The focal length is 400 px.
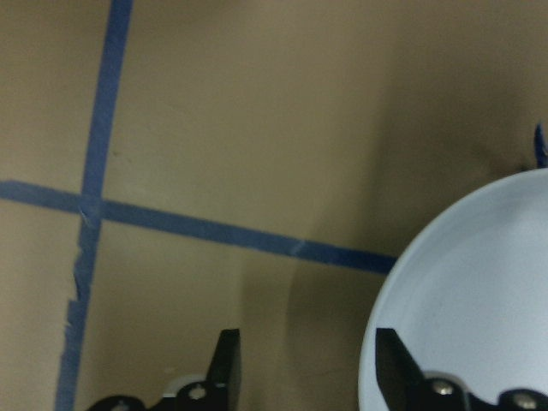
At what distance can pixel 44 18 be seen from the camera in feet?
0.611

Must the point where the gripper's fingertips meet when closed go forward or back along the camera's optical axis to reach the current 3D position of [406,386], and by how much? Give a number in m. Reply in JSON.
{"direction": "back", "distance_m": 0.043}

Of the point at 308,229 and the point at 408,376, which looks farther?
the point at 308,229

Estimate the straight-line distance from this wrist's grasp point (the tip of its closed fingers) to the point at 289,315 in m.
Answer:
0.049

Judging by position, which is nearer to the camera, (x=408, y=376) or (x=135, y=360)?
(x=408, y=376)

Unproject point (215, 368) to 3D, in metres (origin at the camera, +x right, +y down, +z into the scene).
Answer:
(-0.019, 0.049, 0.121)

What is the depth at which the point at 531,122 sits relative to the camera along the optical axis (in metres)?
0.211

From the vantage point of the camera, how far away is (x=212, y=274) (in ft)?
0.668

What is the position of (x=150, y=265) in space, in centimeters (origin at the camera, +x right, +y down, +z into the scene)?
(-6.4, 2.9, 20.1)

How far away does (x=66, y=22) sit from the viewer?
187 mm

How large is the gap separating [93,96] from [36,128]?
31 millimetres

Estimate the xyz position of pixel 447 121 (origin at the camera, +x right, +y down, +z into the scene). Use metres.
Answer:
(0.089, -0.045, 0.207)

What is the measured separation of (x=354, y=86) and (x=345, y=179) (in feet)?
0.156

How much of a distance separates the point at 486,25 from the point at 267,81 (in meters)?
0.118

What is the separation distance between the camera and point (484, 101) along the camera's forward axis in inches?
8.19

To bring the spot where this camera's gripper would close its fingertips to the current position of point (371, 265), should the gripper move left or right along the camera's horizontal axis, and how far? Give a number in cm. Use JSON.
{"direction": "right", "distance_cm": 3.8}

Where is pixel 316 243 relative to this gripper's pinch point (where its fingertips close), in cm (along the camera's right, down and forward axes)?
(0.8, -3.8, 4.6)

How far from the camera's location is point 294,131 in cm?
20.1

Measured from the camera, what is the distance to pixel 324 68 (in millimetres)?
200

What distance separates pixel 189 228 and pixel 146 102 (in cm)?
6.5

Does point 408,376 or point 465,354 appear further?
point 465,354

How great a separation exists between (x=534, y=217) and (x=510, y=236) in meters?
0.016

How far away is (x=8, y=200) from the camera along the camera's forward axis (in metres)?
0.193

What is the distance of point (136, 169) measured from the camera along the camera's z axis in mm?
196

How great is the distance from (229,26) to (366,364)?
176 millimetres
